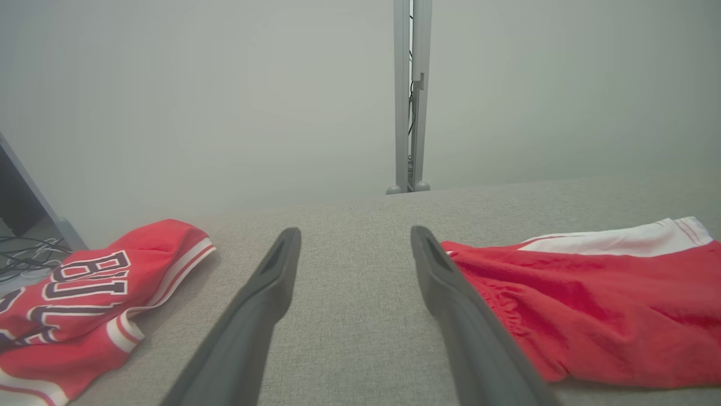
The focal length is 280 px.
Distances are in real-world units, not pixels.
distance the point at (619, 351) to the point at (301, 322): 21.8 cm
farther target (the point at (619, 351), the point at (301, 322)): the point at (301, 322)
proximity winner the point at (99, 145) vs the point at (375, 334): the point at (375, 334)
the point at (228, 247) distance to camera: 34.2 cm
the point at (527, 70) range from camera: 59.1 cm
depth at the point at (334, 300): 25.2 cm
